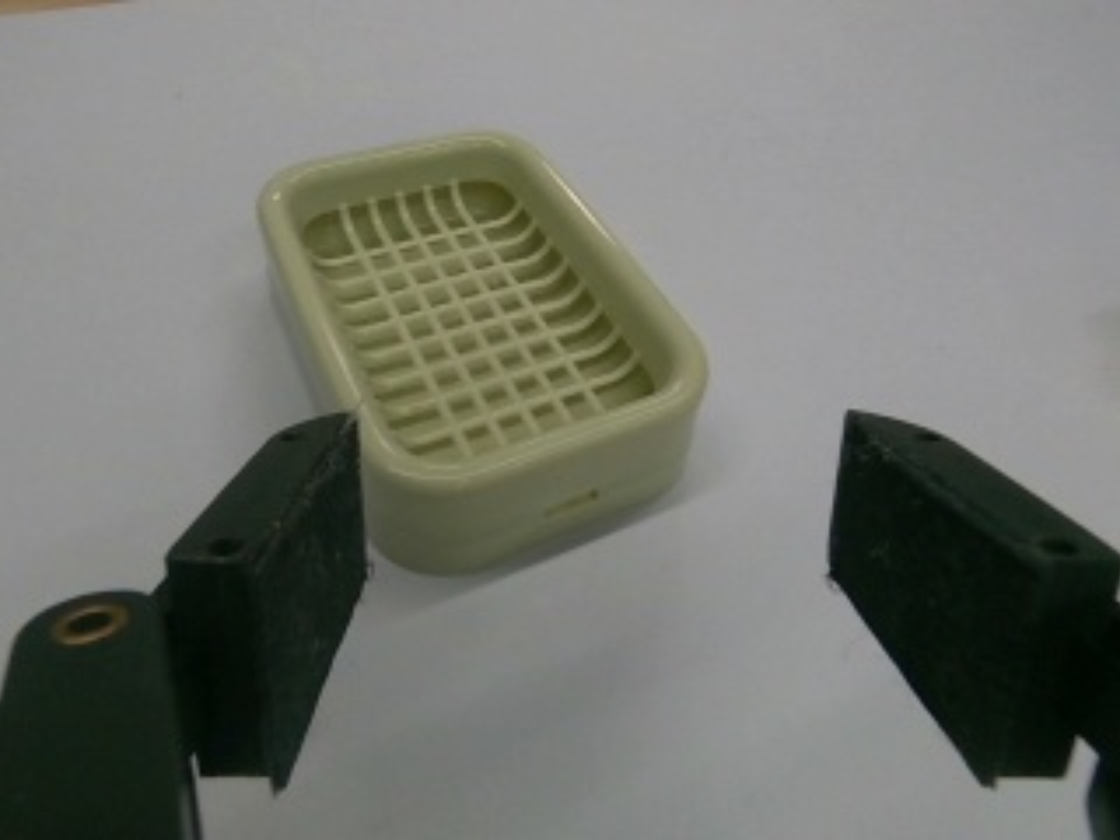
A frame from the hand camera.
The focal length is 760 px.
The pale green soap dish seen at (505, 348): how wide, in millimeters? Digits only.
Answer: 85
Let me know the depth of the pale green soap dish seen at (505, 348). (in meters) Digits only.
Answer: 0.199
